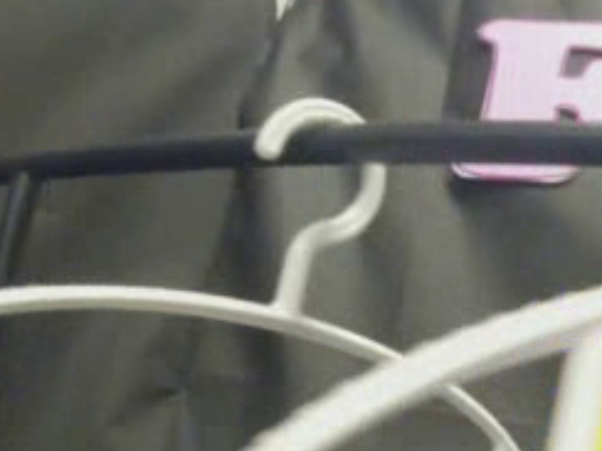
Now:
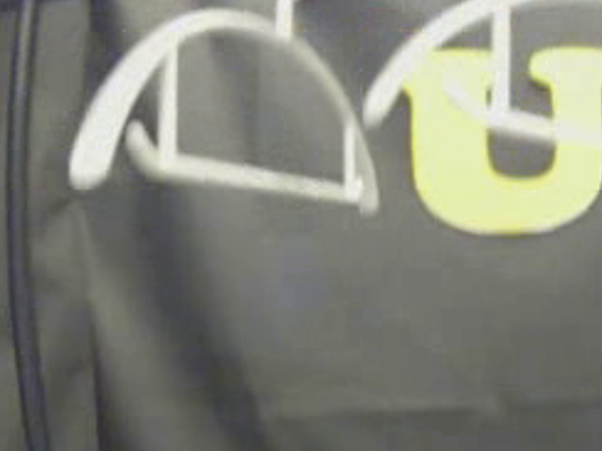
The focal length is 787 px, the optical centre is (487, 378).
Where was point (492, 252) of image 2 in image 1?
out of view
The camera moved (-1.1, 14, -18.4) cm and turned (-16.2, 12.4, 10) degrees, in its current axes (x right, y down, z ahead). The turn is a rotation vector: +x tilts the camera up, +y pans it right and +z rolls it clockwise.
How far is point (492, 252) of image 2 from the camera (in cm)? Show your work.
In image 1: out of view, so can't triangulate
Depth by eye ≈ 108.2 cm
